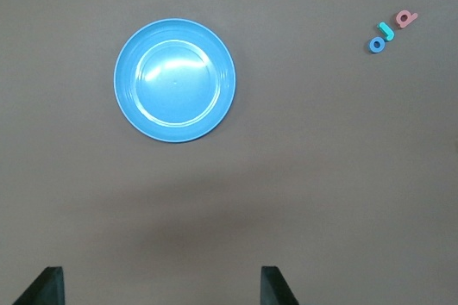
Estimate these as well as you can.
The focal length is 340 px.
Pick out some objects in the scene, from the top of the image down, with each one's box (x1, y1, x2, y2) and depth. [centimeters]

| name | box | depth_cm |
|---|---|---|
| pink plastic number | [395, 9, 418, 28] | 54.6 |
| blue plate | [114, 19, 235, 142] | 55.7 |
| blue plastic number | [369, 37, 386, 53] | 55.3 |

